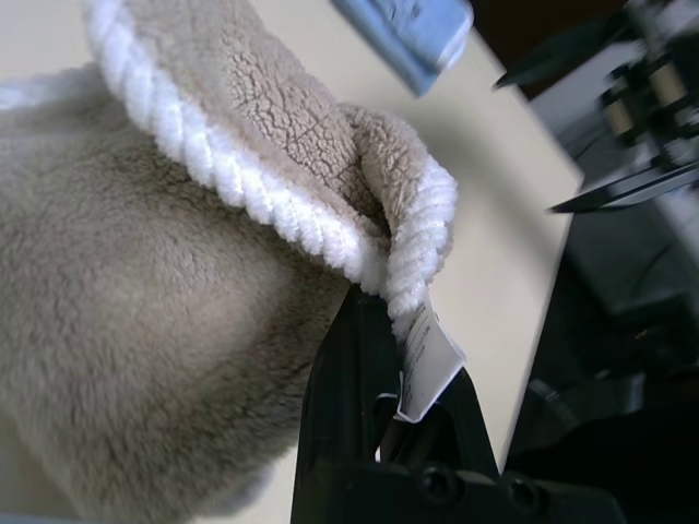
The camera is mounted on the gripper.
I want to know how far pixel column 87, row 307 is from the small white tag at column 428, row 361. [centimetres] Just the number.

8.7

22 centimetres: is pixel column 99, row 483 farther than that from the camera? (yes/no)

no

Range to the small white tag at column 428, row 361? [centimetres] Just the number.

9.0

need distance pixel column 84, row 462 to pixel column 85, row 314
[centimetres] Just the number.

3.6

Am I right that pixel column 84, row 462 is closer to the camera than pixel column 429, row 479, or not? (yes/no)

no

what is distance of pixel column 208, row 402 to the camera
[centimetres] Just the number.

11.3

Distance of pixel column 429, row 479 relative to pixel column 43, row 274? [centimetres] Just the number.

10.8

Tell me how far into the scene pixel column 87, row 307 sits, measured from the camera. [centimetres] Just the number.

11.0

